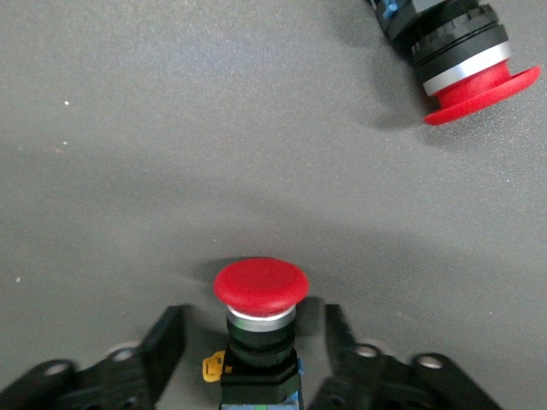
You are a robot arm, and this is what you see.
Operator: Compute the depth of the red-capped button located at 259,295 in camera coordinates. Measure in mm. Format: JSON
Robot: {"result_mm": 125}
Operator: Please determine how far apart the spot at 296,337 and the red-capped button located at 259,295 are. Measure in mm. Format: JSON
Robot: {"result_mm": 52}
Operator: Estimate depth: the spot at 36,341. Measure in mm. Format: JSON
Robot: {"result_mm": 162}
